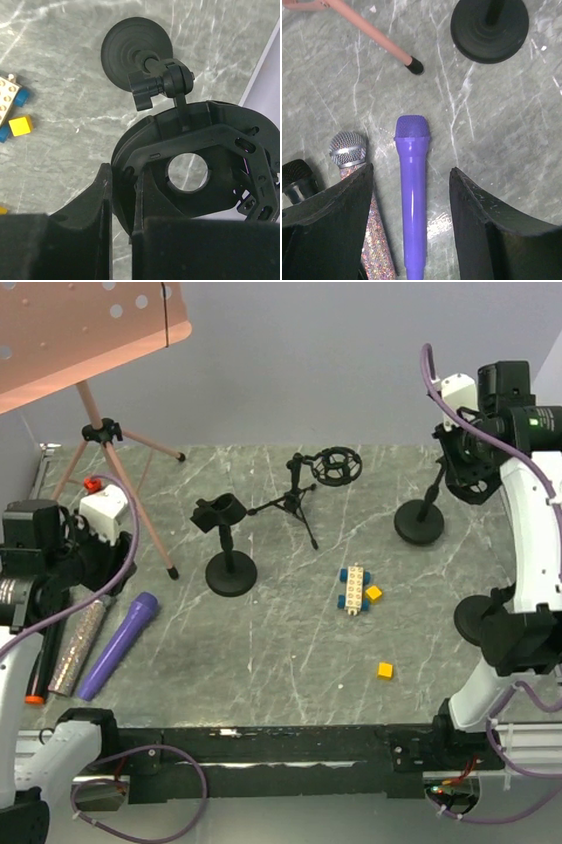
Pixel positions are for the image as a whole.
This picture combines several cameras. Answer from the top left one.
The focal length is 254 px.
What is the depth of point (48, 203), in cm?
45.2
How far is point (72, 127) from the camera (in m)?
0.426
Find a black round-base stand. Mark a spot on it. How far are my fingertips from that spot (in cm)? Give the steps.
Where the fingertips would meet: pixel (128, 170), depth ≈ 14.9 cm
Black round-base stand: pixel (137, 46), depth ≈ 39.5 cm
Ahead = object depth − fingertip depth = 39.5 − 14.9 = 24.6 cm
Right of the fingertips ≈ 0.3 cm
Down from the fingertips ≈ -16.4 cm
Total distance = √(ahead² + right² + down²) = √(24.6² + 0.3² + (-16.4)²) = 29.6 cm
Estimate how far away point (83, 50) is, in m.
0.397
